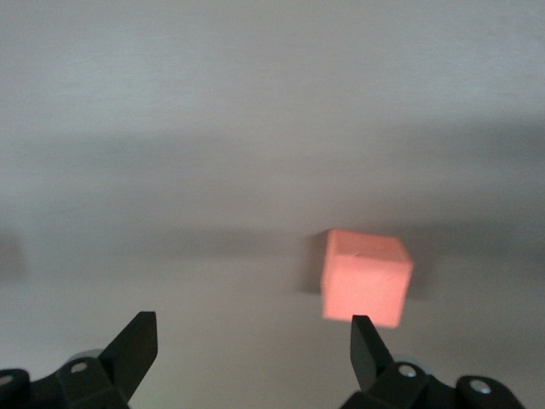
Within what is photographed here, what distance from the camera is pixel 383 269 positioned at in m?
0.262

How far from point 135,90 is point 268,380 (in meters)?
0.337

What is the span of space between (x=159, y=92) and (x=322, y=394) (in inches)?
14.34

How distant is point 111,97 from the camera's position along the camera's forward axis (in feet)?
0.991

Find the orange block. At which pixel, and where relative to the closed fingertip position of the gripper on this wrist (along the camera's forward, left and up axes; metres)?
(366, 277), offset (0.101, -0.084, 0.007)

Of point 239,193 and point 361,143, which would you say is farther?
point 239,193

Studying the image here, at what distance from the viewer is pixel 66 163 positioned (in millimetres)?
328

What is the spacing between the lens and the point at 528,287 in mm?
310

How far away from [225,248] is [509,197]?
0.266 m

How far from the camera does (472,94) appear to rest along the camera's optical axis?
26.6cm

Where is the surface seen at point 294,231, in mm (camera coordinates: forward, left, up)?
(321, -18, -22)

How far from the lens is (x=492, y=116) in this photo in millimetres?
270

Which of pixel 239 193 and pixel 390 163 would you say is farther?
pixel 239 193

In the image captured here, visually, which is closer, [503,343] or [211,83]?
[211,83]

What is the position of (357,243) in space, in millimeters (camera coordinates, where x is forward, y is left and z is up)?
(288, -72, -31)

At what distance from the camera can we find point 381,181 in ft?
0.972

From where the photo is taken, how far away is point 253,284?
343mm

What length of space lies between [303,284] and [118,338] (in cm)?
23.2
